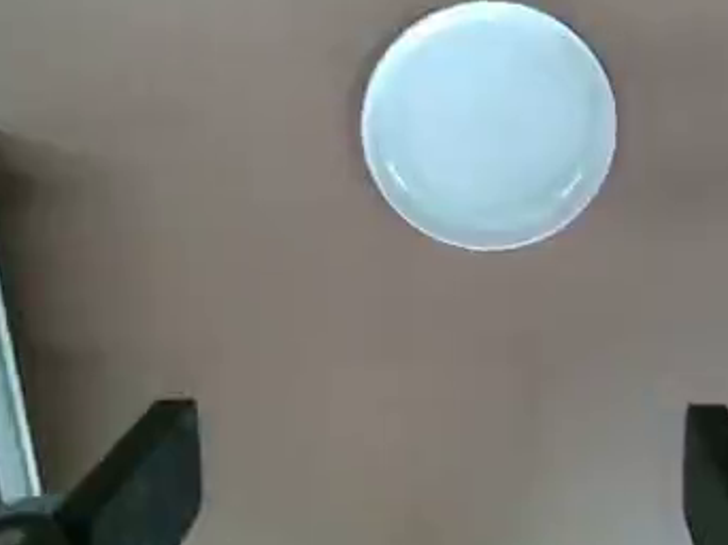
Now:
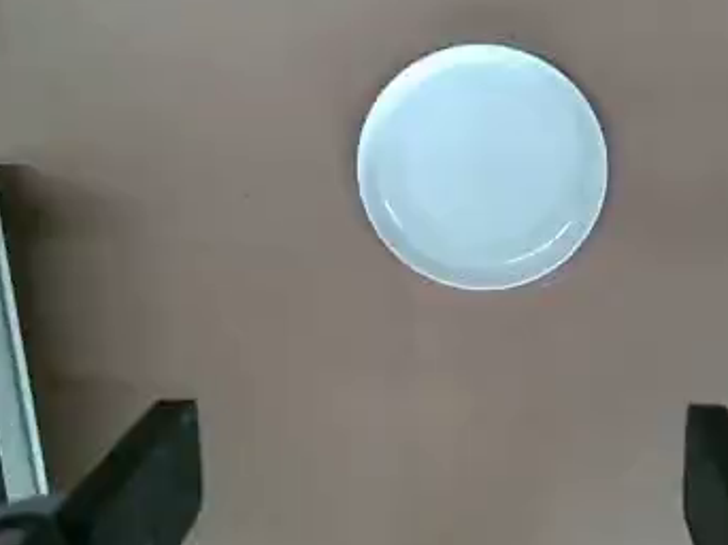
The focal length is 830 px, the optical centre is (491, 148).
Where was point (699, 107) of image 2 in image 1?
[705, 65]
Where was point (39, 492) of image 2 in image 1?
[30, 478]
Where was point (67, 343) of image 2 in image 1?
[51, 317]
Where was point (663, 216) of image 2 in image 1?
[668, 174]
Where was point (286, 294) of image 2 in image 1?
[285, 261]
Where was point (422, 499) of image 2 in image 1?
[425, 462]
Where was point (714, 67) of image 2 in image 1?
[720, 25]
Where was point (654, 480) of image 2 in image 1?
[655, 433]
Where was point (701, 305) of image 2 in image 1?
[703, 261]
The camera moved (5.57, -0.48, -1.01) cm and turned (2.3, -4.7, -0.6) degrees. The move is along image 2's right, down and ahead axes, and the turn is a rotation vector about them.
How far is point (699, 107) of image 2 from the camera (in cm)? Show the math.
In image 1: (705, 65)
Lens distortion: small
With the camera's turn undone = (705, 65) rotated by (-2.3, 4.7, 0.6) degrees = (779, 100)
Disparity in x = 779 - 699 = 80 px
Pixels from centre = 779 - 491 = 288 px
Depth = (focal length * move right - pixels from centre * move ahead) / disparity = (830 * 5.57 - 288 * (-1.01)) / 80 = (4623.1 - (-290.88)) / 80 = 4913.98 / 80 = 61.4 cm
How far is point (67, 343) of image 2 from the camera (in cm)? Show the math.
In image 1: (51, 317)
Lens distortion: small
With the camera's turn undone = (51, 317) rotated by (-2.3, 4.7, 0.6) degrees = (130, 341)
Disparity in x = 130 - 67 = 63 px
Pixels from centre = 130 - 491 = -361 px
Depth = (focal length * move right - pixels from centre * move ahead) / disparity = (830 * 5.57 - (-361) * (-1.01)) / 63 = (4623.1 - 364.61) / 63 = 4258.49 / 63 = 67.6 cm
